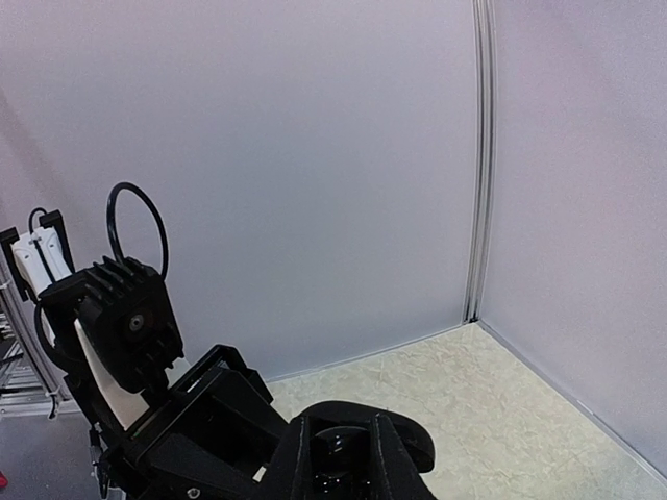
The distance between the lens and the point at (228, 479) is 116 millimetres.
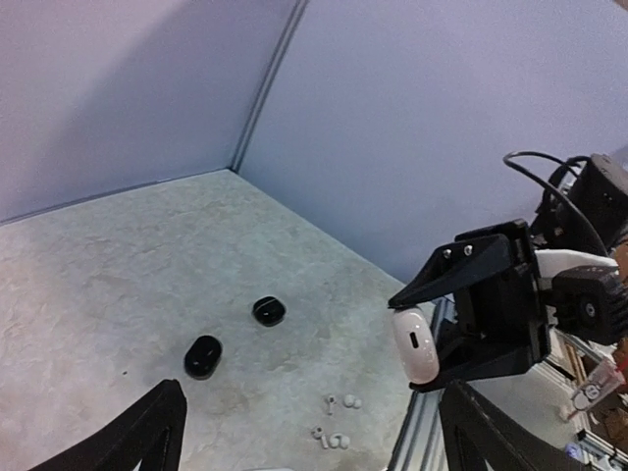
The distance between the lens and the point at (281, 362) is 470 millimetres.
